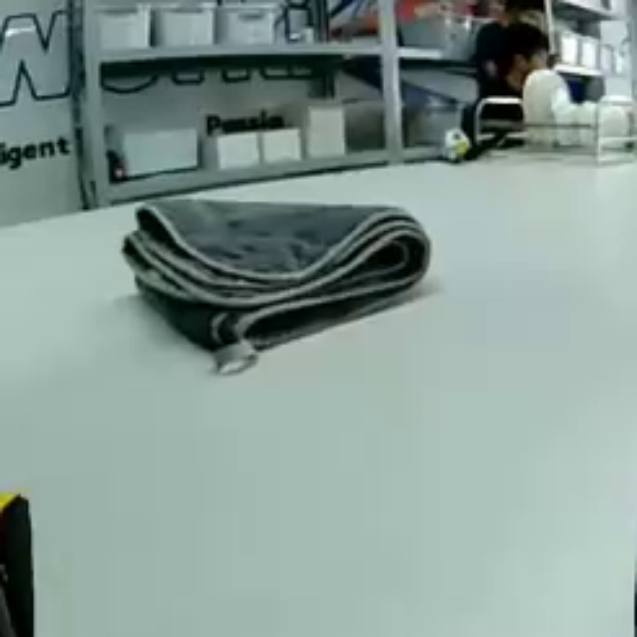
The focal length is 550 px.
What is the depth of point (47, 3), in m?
2.293
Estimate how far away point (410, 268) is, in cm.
40.0
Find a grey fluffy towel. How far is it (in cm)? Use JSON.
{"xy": [244, 278], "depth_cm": 33.7}
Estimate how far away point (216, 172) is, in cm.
252.0
